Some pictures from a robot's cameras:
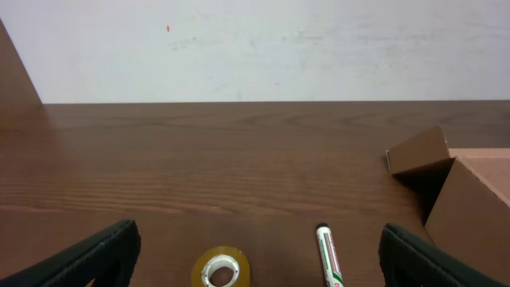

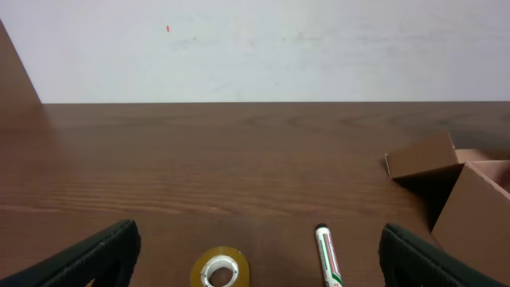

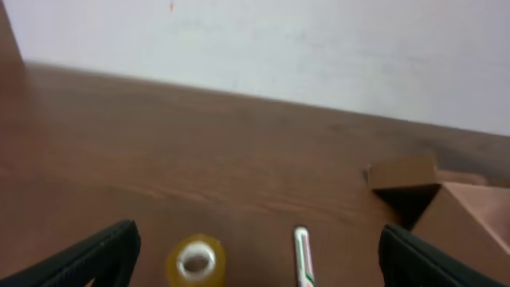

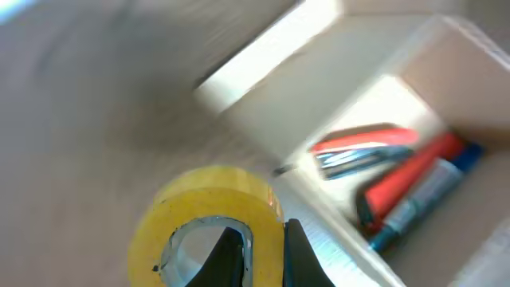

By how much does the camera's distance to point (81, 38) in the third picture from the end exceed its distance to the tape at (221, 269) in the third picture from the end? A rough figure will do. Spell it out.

Two hundred eighty millimetres

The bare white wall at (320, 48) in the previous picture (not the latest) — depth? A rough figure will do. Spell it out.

Five hundred twenty-five millimetres

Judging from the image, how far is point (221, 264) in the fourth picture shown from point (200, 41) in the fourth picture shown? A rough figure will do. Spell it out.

Three hundred one millimetres

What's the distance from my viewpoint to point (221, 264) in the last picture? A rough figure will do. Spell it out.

Sixty-three millimetres

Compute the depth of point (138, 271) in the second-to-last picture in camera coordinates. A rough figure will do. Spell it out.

Two hundred thirty-nine millimetres

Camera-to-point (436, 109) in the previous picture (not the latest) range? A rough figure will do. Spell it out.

Five hundred eighty-four millimetres

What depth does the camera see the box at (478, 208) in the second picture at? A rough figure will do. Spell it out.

Two hundred seventeen millimetres

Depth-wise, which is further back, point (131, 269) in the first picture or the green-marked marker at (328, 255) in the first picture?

The green-marked marker at (328, 255) in the first picture

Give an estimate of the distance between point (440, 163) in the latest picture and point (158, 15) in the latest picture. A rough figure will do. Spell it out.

Three hundred seventy millimetres

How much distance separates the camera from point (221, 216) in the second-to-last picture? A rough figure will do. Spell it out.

Three hundred six millimetres

